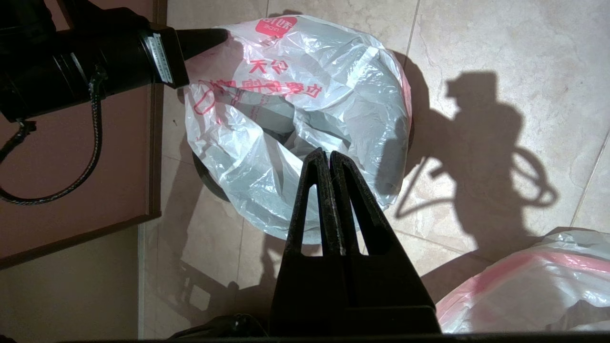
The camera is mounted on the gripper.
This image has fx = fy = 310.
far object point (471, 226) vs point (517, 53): Point (471, 226)
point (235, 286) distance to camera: 82.2cm
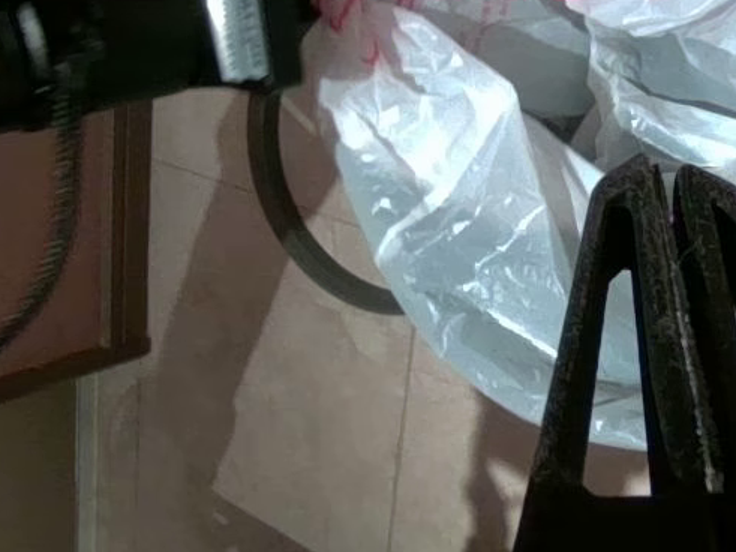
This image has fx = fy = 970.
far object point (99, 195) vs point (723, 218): Point (99, 195)
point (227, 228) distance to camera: 89.0cm
